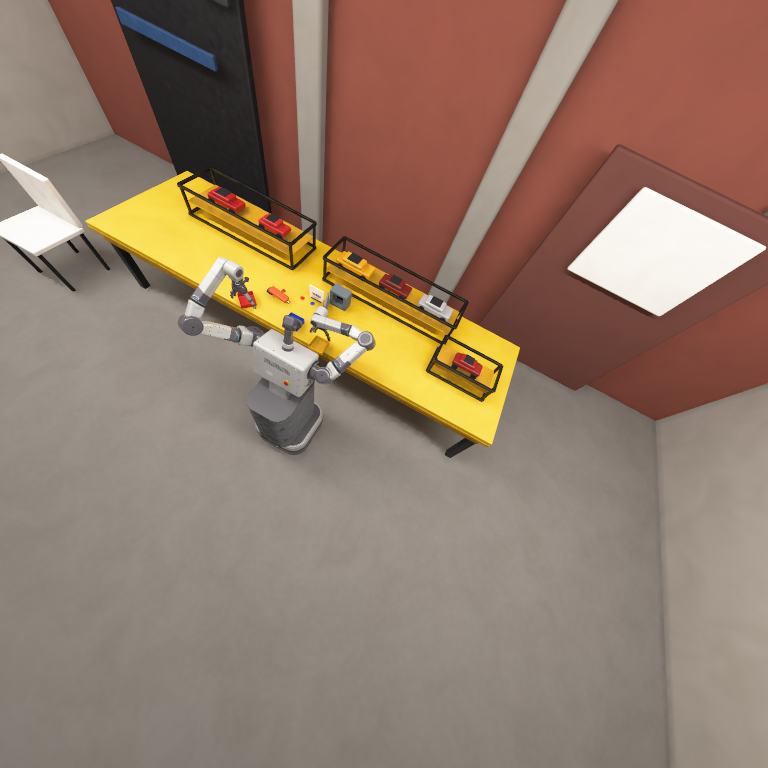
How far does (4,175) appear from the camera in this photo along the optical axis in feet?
10.976

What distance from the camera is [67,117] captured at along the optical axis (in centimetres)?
359.9

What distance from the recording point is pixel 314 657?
2015 mm

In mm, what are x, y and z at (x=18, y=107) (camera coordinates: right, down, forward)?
(-4095, -3098, 3230)

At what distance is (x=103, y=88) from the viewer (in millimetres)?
3588

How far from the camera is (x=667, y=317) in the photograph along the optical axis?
255.3 centimetres

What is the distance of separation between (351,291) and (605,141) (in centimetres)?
212.8

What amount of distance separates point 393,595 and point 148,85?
5.527m

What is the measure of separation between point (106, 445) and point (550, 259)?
4.103 m

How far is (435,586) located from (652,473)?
2.926m

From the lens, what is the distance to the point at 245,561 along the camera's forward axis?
2179 mm

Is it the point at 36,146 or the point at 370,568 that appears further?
the point at 36,146

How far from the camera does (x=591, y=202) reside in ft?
7.171

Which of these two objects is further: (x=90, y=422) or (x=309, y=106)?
(x=309, y=106)

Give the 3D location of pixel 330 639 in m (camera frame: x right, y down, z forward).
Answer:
(-0.385, 1.841, 2.076)

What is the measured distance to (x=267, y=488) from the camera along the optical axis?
2.435 meters

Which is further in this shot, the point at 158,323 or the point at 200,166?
the point at 200,166

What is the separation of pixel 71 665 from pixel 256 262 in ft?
9.934

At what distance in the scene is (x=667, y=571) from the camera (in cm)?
278.1

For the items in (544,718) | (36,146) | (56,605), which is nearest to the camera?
(56,605)

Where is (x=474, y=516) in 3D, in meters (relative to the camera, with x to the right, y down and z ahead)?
(0.844, 1.236, 2.689)

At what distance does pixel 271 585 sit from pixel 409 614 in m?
1.081

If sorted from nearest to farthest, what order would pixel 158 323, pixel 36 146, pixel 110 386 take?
pixel 110 386 → pixel 158 323 → pixel 36 146
